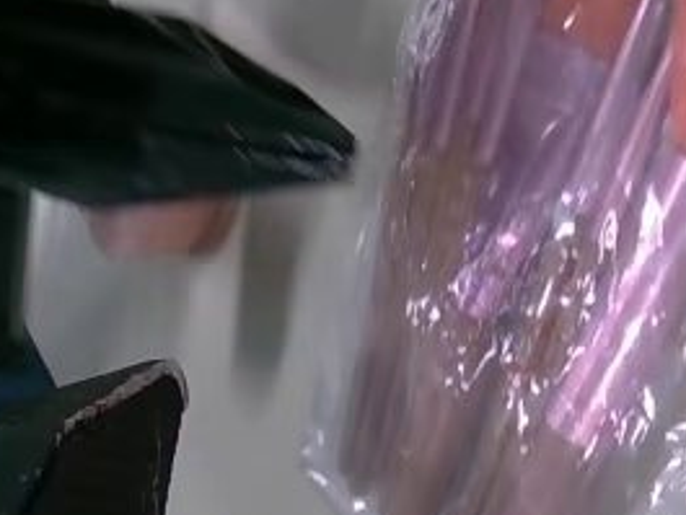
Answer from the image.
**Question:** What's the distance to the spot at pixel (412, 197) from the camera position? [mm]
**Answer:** About 163 mm

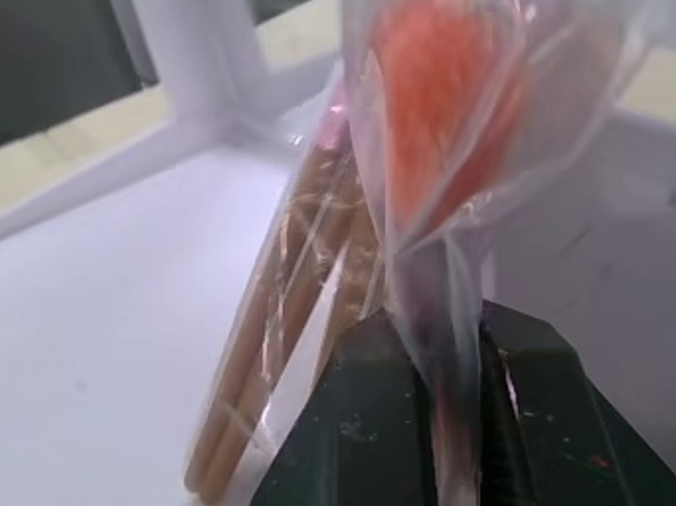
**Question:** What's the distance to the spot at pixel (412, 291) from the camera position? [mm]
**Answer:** About 83 mm

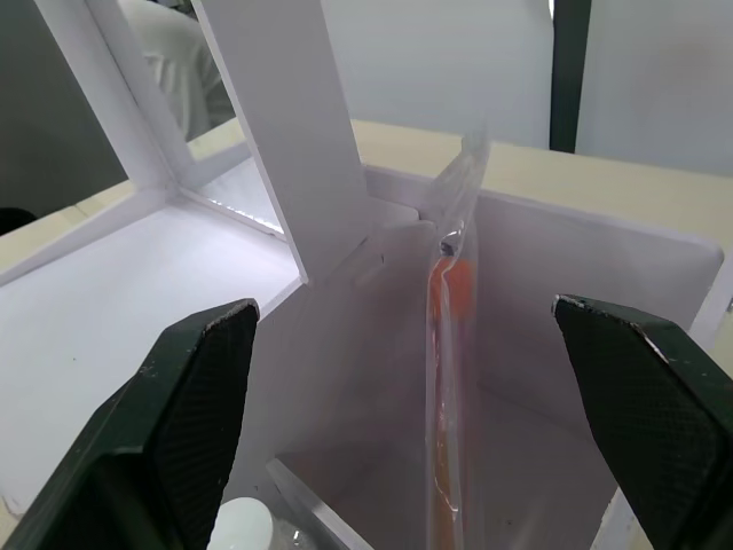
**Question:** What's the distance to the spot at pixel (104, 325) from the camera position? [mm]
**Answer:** About 179 mm

